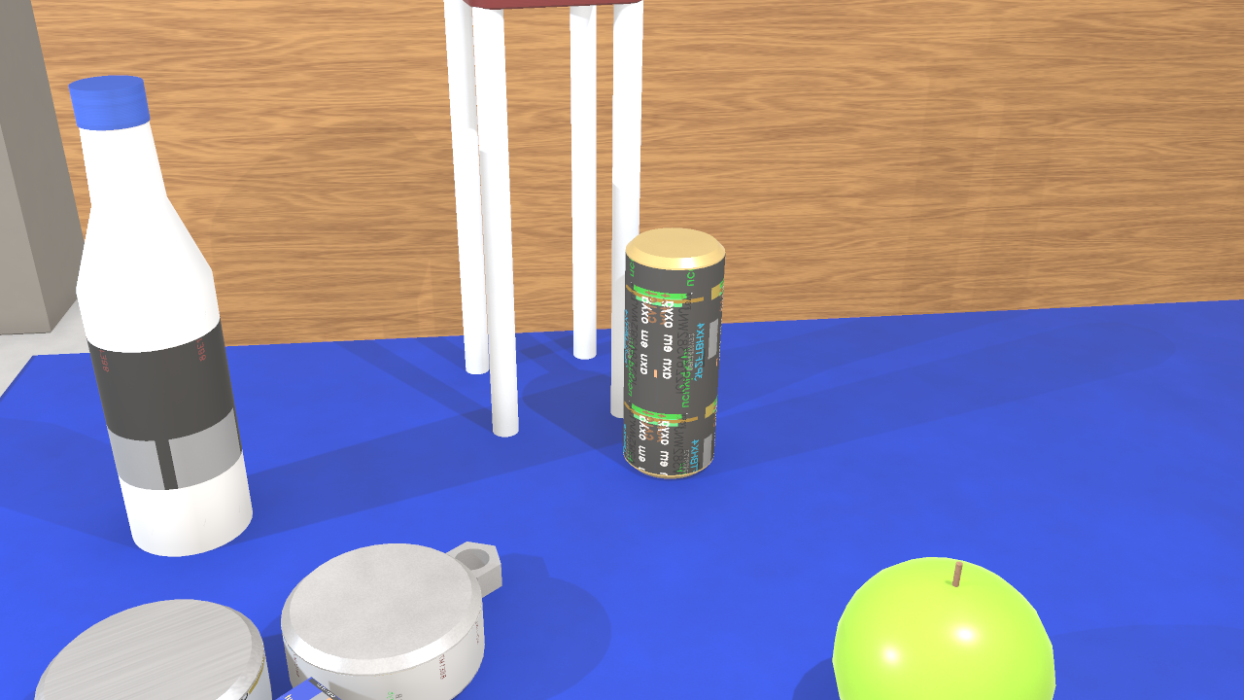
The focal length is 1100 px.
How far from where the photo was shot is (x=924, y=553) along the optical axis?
0.562 meters

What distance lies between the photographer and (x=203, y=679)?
428 millimetres

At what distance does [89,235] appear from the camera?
1.620ft

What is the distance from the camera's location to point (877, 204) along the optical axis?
96.6 cm

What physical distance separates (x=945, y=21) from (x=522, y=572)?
1.996ft

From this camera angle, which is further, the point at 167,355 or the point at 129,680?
the point at 167,355

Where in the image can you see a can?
(386, 624)

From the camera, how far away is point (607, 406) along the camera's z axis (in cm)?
69.5

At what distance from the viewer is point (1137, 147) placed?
0.974 m

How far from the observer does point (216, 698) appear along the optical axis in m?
0.418

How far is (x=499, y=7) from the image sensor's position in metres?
0.548

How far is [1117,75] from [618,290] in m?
0.557

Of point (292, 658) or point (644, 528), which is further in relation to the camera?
point (644, 528)

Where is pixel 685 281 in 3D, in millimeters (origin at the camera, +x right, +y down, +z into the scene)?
(33, -35, 563)

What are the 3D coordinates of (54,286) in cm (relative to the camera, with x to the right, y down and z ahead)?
(-119.9, -13.5, 231.9)

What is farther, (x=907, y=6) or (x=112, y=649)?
(x=907, y=6)

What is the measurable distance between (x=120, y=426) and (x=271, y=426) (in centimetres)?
14.9

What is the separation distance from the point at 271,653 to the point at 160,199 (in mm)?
211
